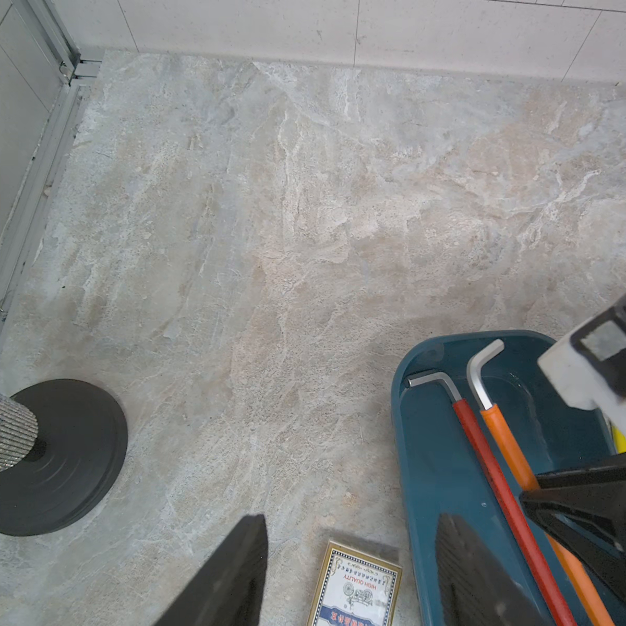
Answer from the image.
In this image, the depth of the small card at column 359, row 581 is roughly 25.4 centimetres.
In the plane at right angles to the fingers, the tool must move to align with the small card at column 359, row 581 by 0.2 centimetres to the right and 18.2 centimetres down.
